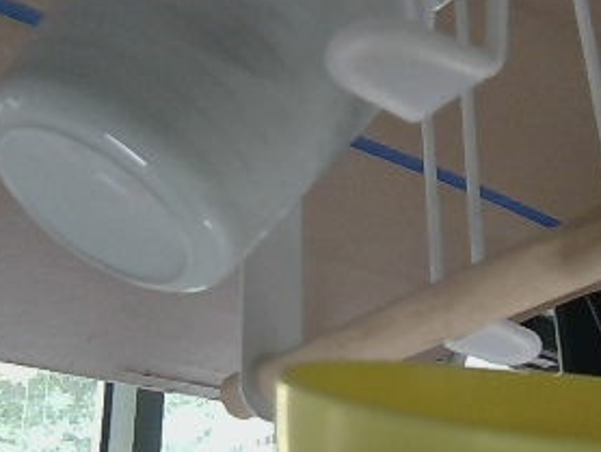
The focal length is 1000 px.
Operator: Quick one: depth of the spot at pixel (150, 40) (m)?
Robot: 0.191m
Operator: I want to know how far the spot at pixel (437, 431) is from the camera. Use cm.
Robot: 9.4cm
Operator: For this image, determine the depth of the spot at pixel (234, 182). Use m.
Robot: 0.196m
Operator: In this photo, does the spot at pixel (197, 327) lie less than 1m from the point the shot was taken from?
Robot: yep
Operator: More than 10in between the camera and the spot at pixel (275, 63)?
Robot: nope
